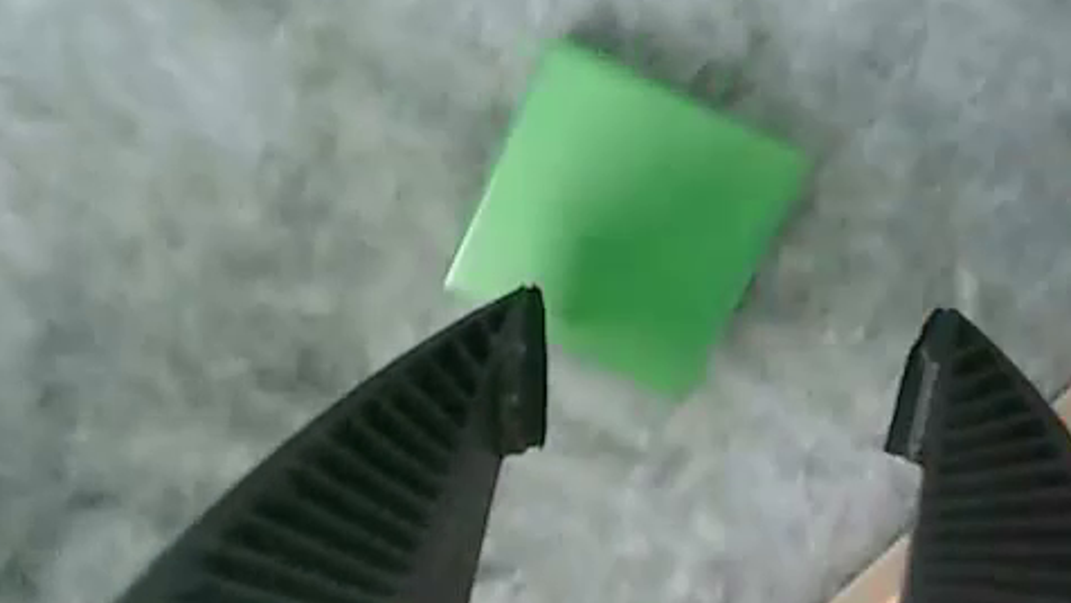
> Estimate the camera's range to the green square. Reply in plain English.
Approximately 5.1in.
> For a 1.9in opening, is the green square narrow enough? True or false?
true
